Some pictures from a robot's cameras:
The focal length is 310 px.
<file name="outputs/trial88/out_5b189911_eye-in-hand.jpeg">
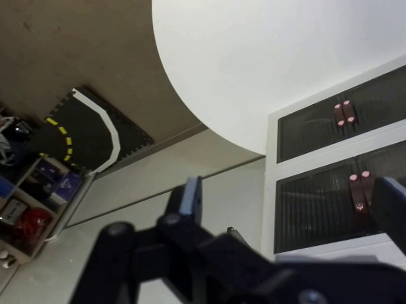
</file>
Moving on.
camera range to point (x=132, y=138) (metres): 2.3
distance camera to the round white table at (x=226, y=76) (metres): 1.0
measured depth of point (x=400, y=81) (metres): 0.7
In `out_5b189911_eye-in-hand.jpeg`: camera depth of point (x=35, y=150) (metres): 2.5
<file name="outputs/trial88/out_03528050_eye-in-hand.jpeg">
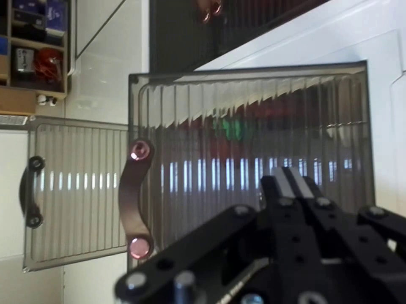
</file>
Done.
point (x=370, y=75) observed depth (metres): 0.2
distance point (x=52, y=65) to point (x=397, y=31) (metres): 2.6
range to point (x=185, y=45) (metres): 0.5
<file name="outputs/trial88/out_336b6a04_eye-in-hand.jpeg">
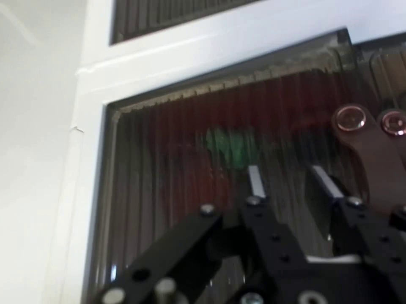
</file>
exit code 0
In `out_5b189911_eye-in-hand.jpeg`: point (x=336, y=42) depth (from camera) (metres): 0.8
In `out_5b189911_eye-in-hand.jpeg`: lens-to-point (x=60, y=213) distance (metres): 2.5
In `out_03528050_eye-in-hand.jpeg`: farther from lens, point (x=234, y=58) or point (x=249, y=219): point (x=234, y=58)
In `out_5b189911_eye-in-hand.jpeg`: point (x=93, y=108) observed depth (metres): 2.2
